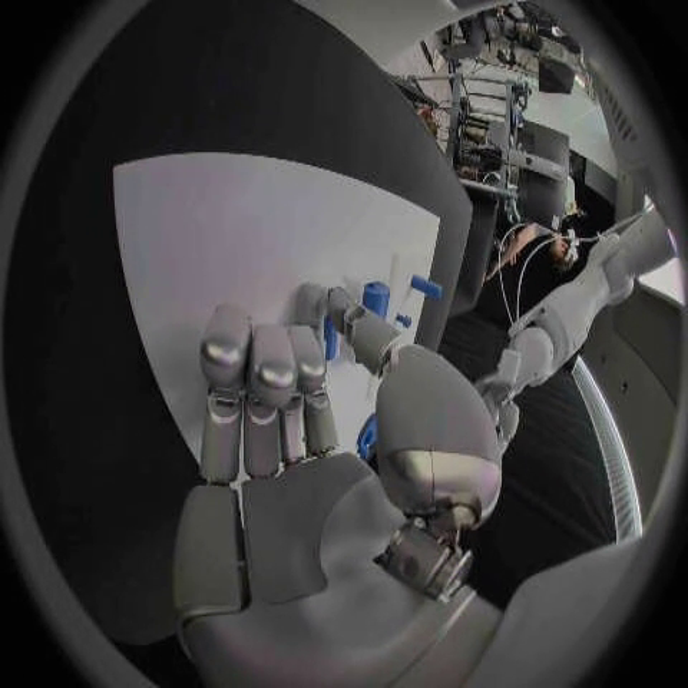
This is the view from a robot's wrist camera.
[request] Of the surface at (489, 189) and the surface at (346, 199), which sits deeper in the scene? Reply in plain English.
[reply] Of the surface at (489, 189) and the surface at (346, 199), the more remote from the camera is the surface at (489, 189).
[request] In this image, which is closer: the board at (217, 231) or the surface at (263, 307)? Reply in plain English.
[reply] Between the board at (217, 231) and the surface at (263, 307), the one closer to the camera is the board at (217, 231).
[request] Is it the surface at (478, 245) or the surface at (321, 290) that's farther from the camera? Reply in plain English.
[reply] Given the surface at (478, 245) and the surface at (321, 290), the farther one from the lens is the surface at (478, 245).
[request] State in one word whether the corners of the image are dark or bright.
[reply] Dark
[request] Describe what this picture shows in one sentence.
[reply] A wide-angle wrist camera view shows a grey robotic hand over a white board with several blue objects on it, with another robot arm and cluttered equipment to the right.
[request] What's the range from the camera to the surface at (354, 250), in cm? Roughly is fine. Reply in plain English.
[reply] The camera's distance to the surface at (354, 250) comes out to 16 centimetres.
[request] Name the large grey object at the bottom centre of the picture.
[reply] A robotic hand
